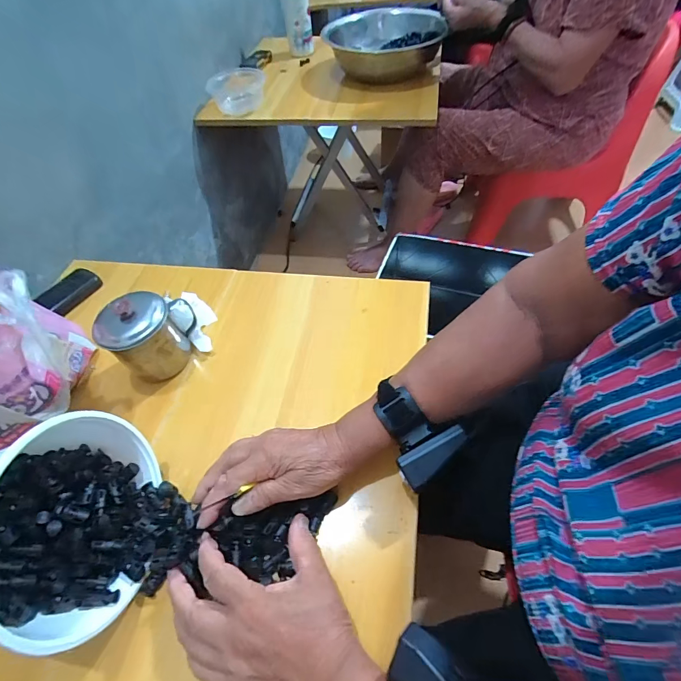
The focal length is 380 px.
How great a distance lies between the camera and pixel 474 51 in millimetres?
1585

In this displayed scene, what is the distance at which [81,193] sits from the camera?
771 millimetres

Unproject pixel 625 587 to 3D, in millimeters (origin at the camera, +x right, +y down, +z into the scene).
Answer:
(163, 141, 214)

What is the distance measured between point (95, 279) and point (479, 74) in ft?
3.858

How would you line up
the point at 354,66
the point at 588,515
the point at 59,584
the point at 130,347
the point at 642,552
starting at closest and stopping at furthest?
the point at 642,552
the point at 588,515
the point at 59,584
the point at 130,347
the point at 354,66

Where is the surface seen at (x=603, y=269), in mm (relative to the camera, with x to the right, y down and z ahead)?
(170, -46, 243)

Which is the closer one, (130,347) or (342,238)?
(130,347)

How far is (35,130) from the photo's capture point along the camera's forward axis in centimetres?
68.0

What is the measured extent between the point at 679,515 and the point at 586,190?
1.155 metres

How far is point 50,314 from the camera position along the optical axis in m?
0.472

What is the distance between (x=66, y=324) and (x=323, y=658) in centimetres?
46.9

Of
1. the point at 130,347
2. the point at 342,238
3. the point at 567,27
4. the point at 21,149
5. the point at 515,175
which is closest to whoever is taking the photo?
the point at 130,347

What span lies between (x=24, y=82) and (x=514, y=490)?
3.207ft

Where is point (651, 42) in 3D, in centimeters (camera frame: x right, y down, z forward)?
(68.6, -65.9, 82.9)

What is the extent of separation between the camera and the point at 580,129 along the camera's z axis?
905 millimetres

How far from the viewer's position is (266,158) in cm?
137.2

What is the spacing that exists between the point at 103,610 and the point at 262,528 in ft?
0.447

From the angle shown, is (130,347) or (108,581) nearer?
(108,581)

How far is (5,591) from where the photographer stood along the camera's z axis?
0.944 feet

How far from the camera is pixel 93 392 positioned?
0.476 metres

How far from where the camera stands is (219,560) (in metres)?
0.314

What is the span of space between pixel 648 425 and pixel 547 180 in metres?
1.077

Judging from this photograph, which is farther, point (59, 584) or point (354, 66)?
point (354, 66)
